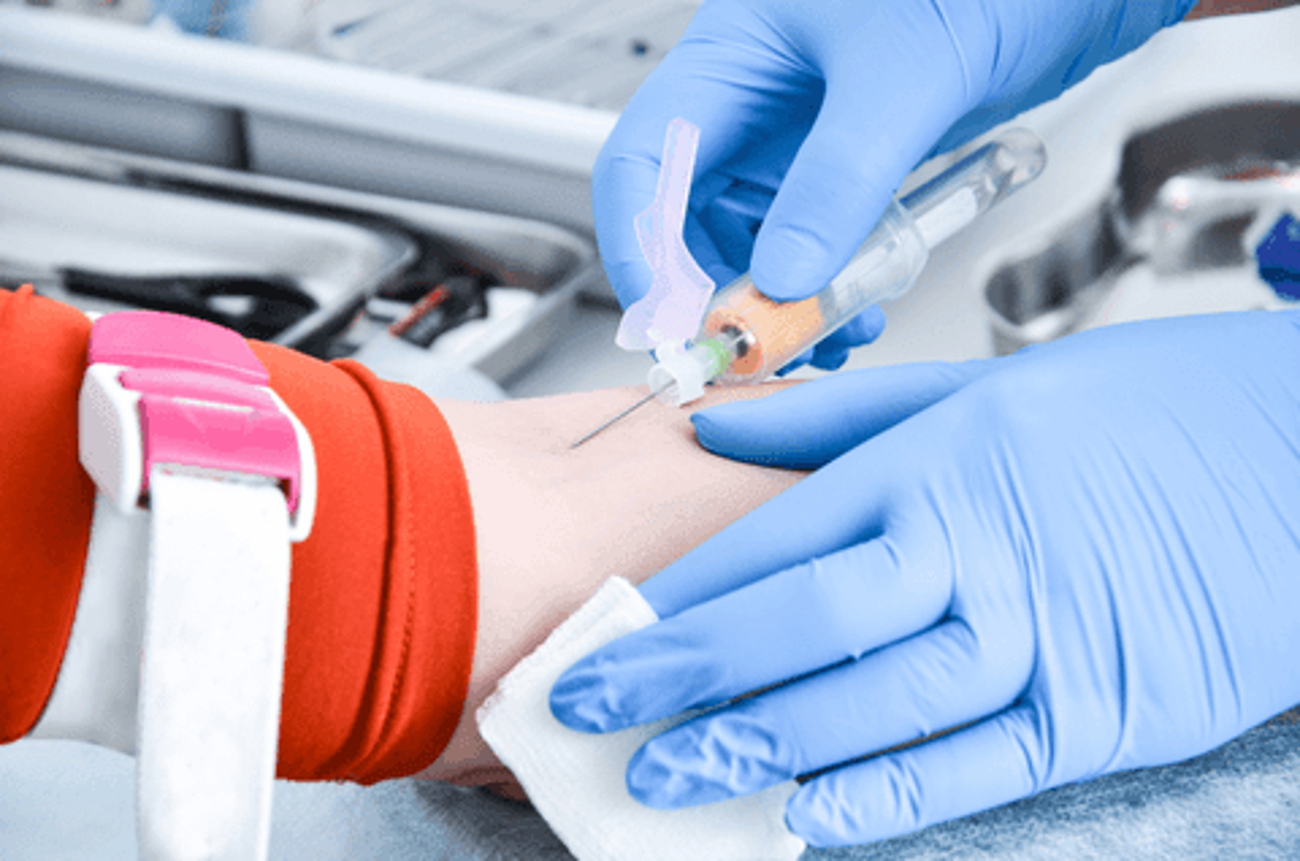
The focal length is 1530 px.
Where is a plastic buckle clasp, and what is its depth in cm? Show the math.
Position in the image: (188, 412)
Opposite edges: (90, 364), (315, 475)
Apparent size = √((315 − 90)² + (475 − 364)²) = 251 px
True size ≈ 4.7 cm
Distance = focal length × true size ÷ apparent size = 1530 × 4.7 ÷ 251 = 28.6 cm
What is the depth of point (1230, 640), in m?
0.34
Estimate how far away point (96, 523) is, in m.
0.30
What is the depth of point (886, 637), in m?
0.33
